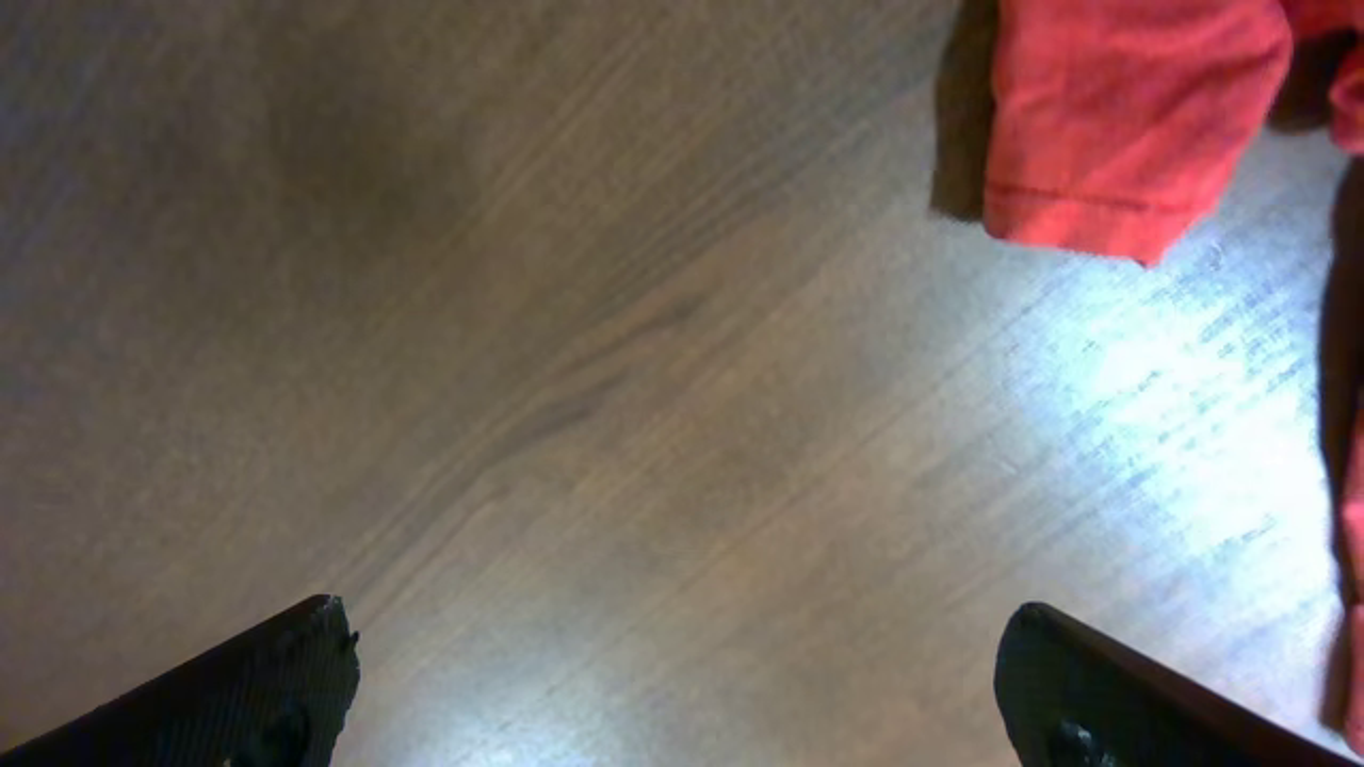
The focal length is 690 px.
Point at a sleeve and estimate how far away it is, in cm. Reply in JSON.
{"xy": [1134, 82], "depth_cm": 18.1}
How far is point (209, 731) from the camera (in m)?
0.066
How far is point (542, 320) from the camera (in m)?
0.230
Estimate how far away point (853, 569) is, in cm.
25.5
